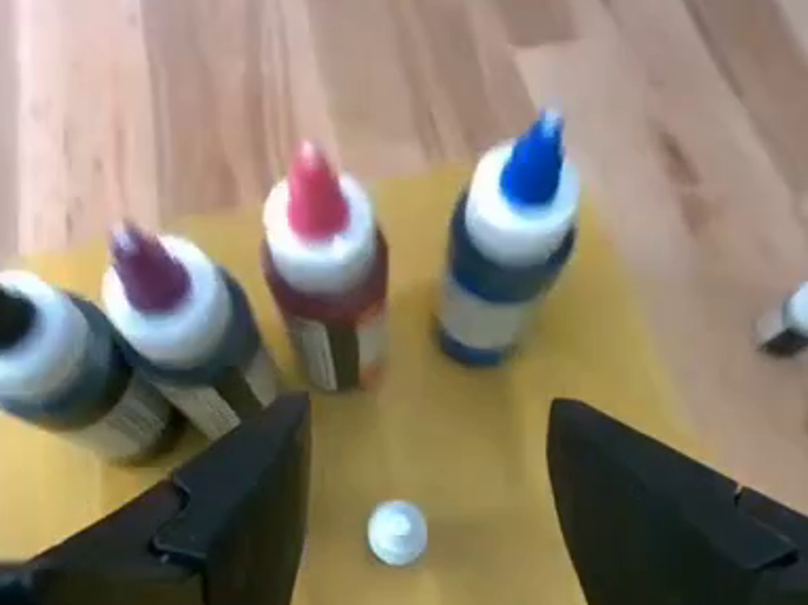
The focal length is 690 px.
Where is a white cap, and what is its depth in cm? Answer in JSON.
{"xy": [398, 527], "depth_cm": 19.0}
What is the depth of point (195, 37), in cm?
31.7
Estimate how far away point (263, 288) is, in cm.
26.7
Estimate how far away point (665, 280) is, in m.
0.267
